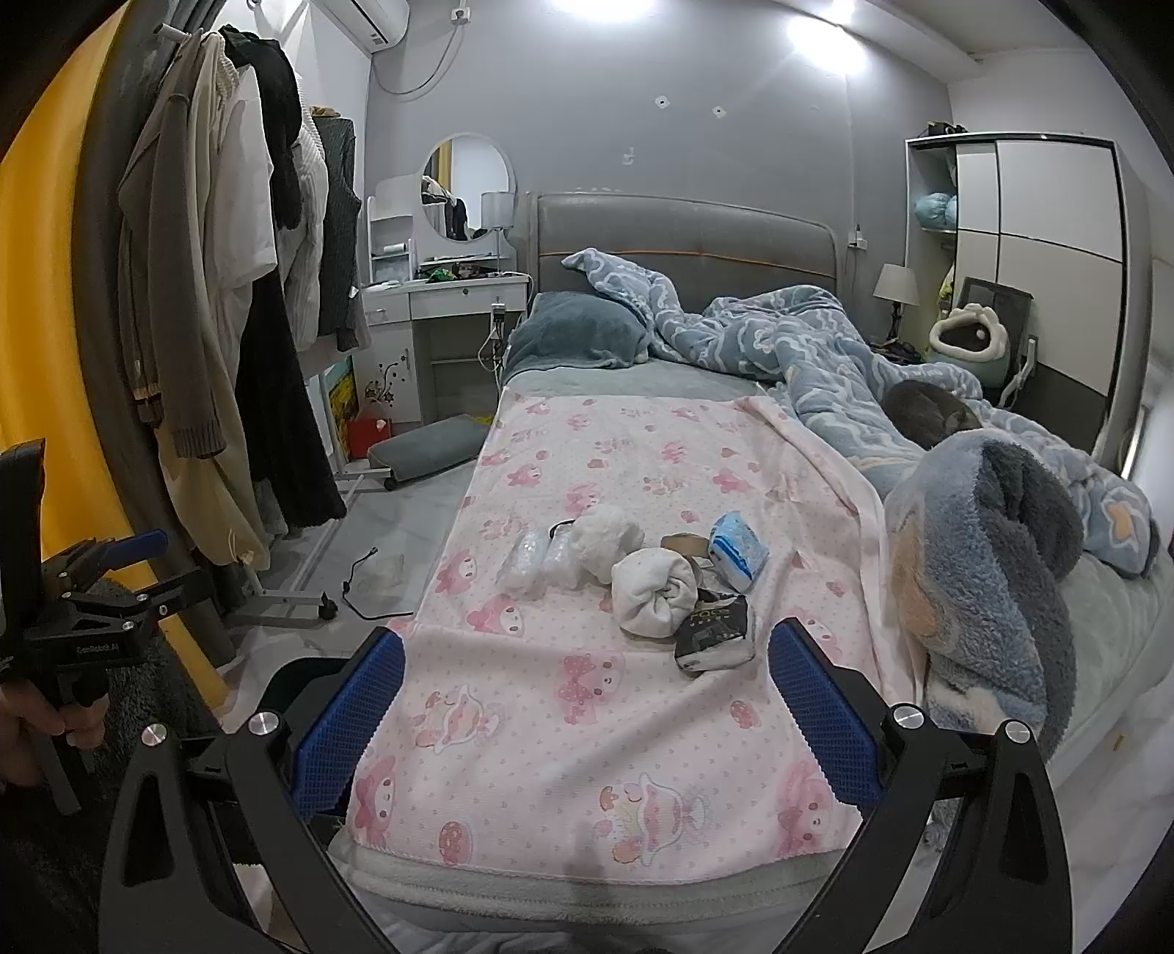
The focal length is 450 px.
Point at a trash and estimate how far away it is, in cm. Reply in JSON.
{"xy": [646, 580], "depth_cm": 32.6}
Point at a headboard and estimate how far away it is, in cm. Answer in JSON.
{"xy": [683, 243], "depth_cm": 172.1}
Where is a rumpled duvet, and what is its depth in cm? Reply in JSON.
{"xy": [800, 338], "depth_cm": 84.7}
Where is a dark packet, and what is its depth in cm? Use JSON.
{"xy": [716, 632], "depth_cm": 29.2}
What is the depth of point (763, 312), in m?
1.625
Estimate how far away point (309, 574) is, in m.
1.046
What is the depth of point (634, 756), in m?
0.233
